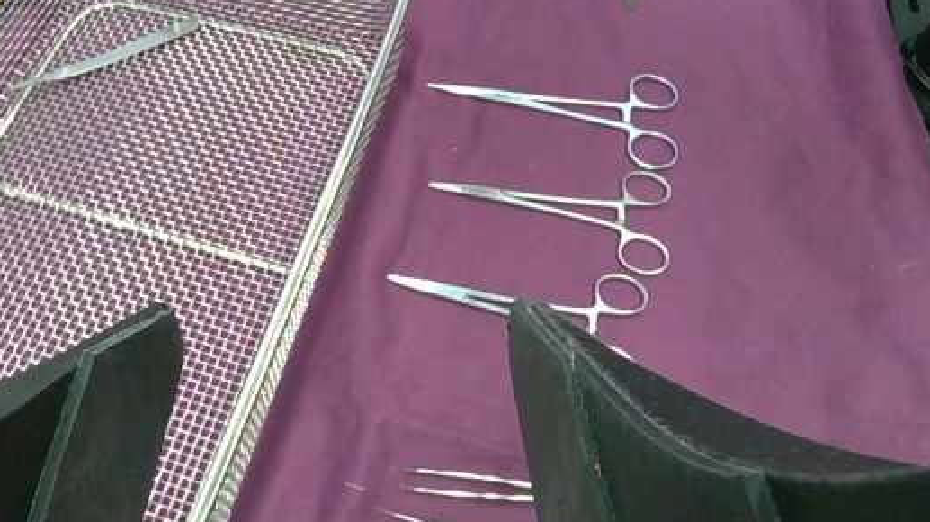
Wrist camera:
What is the projected distance from the fingertips to the tray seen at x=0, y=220 along the approach direction?
1) 0.19 metres 2) 0.12 metres
1
Tell me whether the tray sits left of the fingers.
1) No 2) Yes
2
